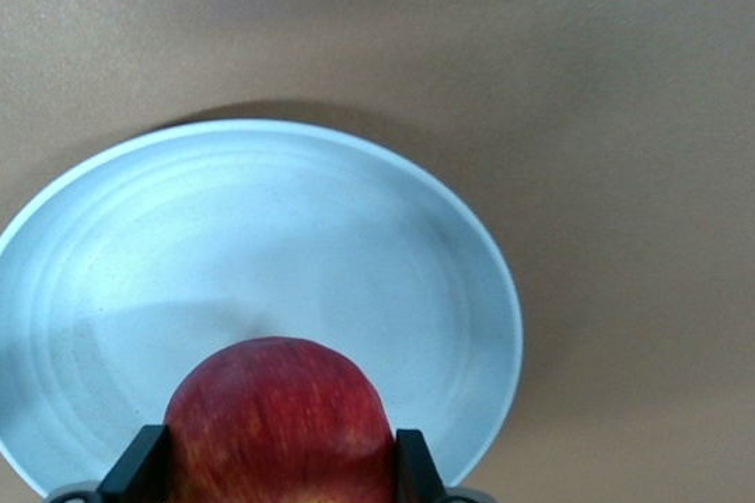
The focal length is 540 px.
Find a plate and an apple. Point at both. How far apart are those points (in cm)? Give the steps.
Plate: pixel (196, 238), depth ≈ 18.9 cm
Apple: pixel (280, 485), depth ≈ 13.5 cm
Offset across the image ≈ 7.2 cm
Depth offset = 18.9 − 13.5 = 5.4 cm
Total distance = √(offset across the image² + depth offset²) = √(7.2² + 5.4²) = 9.0 cm
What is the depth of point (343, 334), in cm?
21.2
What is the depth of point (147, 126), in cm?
17.7
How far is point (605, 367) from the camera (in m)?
0.241
